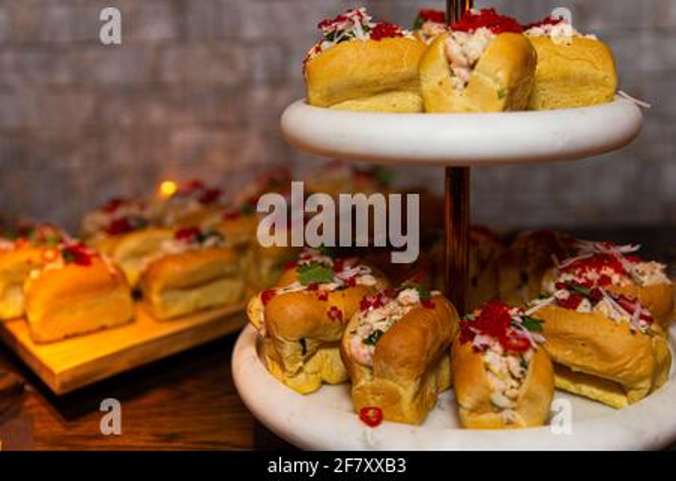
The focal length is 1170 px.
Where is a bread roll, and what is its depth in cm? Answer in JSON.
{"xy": [308, 322], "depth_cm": 65.8}
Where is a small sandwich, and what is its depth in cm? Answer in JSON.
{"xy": [601, 334], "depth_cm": 62.8}
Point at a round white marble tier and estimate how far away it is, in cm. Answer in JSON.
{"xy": [461, 134], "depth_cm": 56.1}
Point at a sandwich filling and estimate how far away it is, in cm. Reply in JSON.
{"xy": [322, 280], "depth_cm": 68.8}
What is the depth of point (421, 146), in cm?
56.5
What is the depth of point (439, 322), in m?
0.644
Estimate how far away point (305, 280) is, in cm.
68.4
